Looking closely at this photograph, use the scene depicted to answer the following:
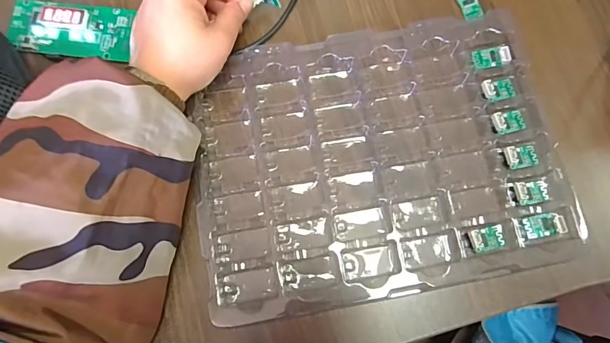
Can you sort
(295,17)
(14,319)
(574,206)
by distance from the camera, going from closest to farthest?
(14,319), (574,206), (295,17)

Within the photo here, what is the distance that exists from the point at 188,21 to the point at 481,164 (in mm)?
248

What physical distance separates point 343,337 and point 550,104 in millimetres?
253

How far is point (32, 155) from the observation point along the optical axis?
25.7 cm

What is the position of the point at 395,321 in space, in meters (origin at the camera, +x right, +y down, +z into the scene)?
(0.068, 0.111, 0.305)

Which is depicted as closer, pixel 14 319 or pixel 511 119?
pixel 14 319

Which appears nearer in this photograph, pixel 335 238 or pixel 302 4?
pixel 335 238

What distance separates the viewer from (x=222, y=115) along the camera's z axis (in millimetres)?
350

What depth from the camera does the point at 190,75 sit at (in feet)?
1.011

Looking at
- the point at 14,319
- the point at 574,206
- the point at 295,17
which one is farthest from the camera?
the point at 295,17

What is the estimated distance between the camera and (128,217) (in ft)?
0.895

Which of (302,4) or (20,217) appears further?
(302,4)

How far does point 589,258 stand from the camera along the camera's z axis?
31.0 cm

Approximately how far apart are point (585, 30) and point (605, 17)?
2.6 centimetres

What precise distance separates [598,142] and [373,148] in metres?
0.187

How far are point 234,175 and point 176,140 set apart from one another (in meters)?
0.060

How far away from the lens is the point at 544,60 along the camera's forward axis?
13.72 inches

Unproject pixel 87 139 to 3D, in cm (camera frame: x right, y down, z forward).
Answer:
(-13.2, -1.9, 26.1)

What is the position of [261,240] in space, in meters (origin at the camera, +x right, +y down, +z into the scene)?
(-0.033, 0.053, 0.320)

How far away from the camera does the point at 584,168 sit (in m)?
0.330

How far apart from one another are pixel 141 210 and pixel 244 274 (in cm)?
8.6

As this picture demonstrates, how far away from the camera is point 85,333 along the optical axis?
260 mm

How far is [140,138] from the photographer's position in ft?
0.899
